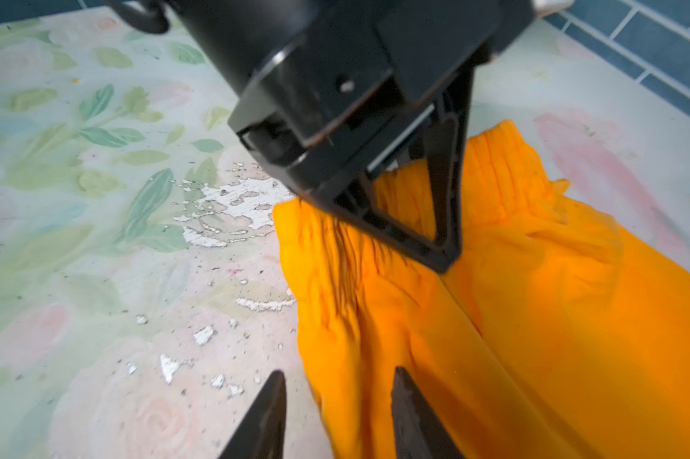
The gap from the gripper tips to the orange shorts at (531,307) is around 136 millimetres.
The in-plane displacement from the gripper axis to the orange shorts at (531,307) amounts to 118 millimetres to the right and 28 millimetres down.
